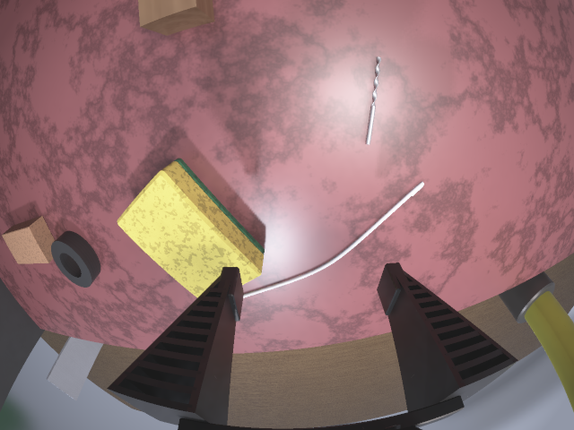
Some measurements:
Question: Estimate how far the sponge seen at (189, 230) lies from point (396, 225) in the physical scene. Report lengths in millimeters. Digits only.
Answer: 146

Question: Find the distance between the sponge seen at (189, 230) and the camera. Report lengths in millimeters. Digits only.
Answer: 141

Question: Is the box seen at (30, 241) at a shallower depth than point (109, 310)? Reply YES or NO.
Answer: YES

Question: what's the real distance the box seen at (30, 241) to point (45, 220)
Report lengths in millimeters. Digits only.
Answer: 30

Question: Give me the range from the camera to point (396, 225). Report lengths in millimeters. Digits only.
Answer: 172

Question: Checking: how far is point (45, 220) from my camera right now? Report lengths in millimeters. Digits only.
Answer: 174

